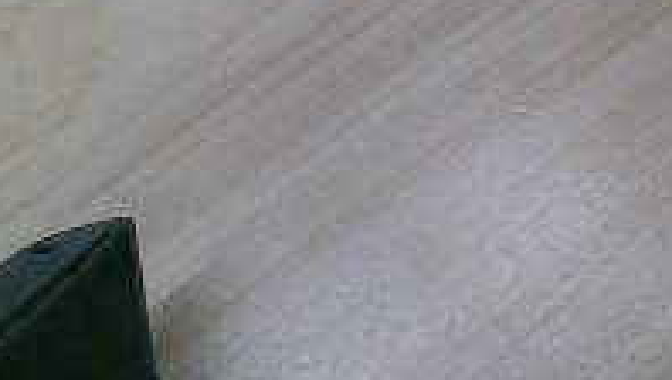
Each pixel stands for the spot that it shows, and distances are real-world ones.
how far between point (666, 52) and point (476, 279)
Roughly is fine. Answer: 0.05 meters
how far between point (554, 245) and point (493, 252)
Roughly is fine. Answer: 0.01 meters
how far between point (368, 1) and point (239, 1)
Roughly is fine. Answer: 0.02 meters
What distance is point (493, 252) from the camera at? Roughly is fine. Answer: 0.10 meters
Point (368, 1) — depth? Roughly is fine. Answer: 0.12 meters
